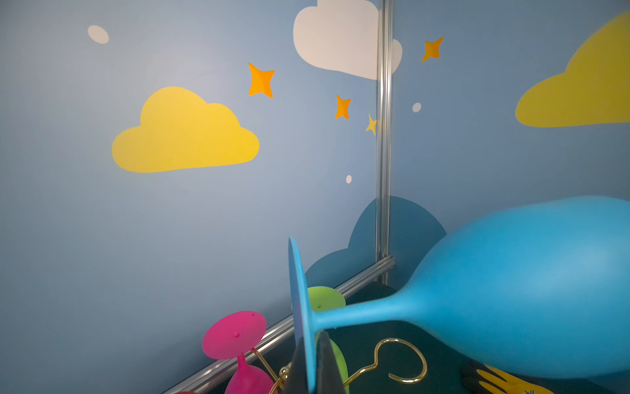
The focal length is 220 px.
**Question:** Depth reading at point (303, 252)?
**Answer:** approx. 0.642m

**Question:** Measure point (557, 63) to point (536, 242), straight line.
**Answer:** approx. 0.611m

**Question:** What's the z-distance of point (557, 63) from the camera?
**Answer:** approx. 0.442m

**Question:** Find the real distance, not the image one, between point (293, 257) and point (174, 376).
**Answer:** approx. 0.547m

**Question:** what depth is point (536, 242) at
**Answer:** approx. 0.088m

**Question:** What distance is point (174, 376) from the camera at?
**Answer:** approx. 0.475m

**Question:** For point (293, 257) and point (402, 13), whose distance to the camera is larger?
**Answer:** point (402, 13)

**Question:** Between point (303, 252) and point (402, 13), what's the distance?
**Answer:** approx. 0.694m

